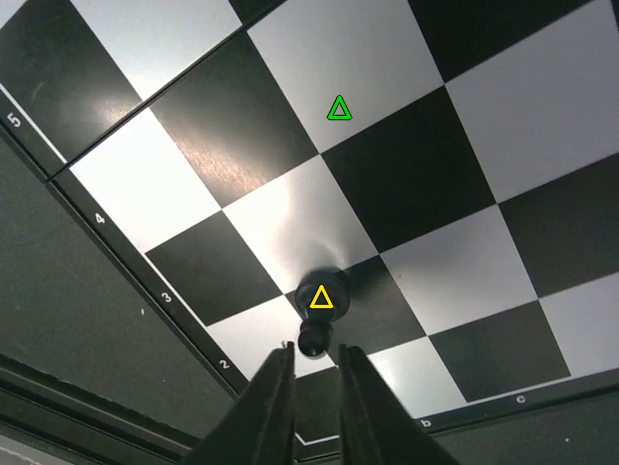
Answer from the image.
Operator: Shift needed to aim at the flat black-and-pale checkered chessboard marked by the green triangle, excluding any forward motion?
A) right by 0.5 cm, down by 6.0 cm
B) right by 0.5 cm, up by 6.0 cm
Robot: B)
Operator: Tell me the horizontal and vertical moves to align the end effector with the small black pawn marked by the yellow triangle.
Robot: Right by 0.1 cm, up by 1.0 cm
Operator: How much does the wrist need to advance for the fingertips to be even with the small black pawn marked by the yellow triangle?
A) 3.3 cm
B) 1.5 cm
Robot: B)
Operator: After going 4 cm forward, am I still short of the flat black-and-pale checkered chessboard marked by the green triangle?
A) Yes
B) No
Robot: B)
